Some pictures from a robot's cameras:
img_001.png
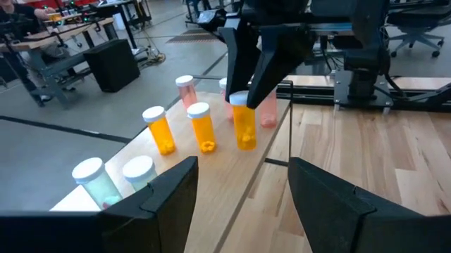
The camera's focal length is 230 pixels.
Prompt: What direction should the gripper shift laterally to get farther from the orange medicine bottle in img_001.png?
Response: right

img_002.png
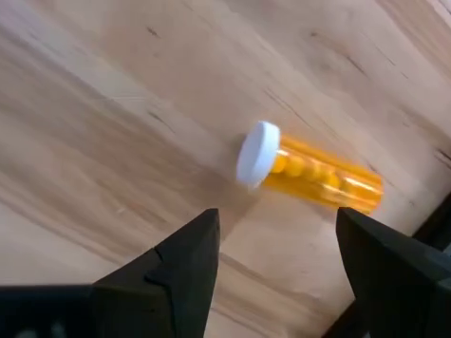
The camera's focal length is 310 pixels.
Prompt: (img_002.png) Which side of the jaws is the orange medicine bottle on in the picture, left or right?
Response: right

